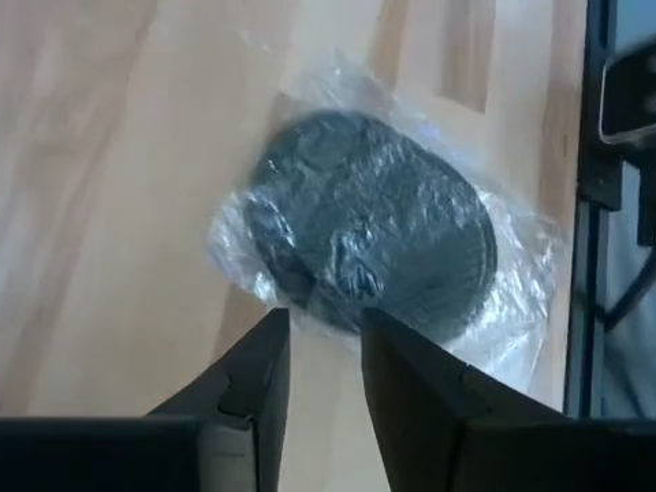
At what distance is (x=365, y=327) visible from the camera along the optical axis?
3.96 inches

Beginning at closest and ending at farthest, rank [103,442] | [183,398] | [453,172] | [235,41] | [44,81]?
[103,442], [183,398], [44,81], [235,41], [453,172]

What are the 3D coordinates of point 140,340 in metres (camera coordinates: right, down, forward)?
(-0.053, 0.027, 0.120)

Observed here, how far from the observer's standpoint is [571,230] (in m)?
0.203

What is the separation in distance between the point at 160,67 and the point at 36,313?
81mm

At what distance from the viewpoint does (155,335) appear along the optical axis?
0.399 ft

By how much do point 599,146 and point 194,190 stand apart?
0.176 meters

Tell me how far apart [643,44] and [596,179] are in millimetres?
57

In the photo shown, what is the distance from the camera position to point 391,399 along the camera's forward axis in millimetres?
84

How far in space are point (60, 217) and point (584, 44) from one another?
0.248 metres

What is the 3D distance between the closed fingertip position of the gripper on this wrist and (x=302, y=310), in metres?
0.031

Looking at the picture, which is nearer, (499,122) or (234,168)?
(234,168)

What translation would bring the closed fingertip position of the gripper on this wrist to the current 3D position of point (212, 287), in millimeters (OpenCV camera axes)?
(-36, -8, 21)

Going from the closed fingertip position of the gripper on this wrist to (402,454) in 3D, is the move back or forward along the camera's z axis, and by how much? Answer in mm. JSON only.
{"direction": "back", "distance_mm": 31}

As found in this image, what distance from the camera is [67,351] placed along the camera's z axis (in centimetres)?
11.1

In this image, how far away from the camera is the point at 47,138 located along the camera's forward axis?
11.7 centimetres

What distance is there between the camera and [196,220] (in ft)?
0.432

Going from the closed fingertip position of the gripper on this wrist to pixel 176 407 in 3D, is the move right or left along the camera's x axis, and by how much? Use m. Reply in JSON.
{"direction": "left", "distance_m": 0.021}

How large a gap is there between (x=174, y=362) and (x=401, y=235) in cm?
8.5

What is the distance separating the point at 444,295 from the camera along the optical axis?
0.161 meters

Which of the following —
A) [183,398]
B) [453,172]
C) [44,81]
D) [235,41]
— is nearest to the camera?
[183,398]

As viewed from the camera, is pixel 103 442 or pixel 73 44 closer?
pixel 103 442

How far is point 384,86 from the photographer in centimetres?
17.1

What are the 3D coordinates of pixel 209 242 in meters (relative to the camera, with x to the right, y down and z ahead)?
(-0.036, -0.001, 0.132)

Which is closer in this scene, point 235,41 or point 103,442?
point 103,442

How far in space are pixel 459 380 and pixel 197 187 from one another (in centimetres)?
9.6

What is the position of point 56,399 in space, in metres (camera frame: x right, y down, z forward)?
(-0.071, 0.040, 0.109)
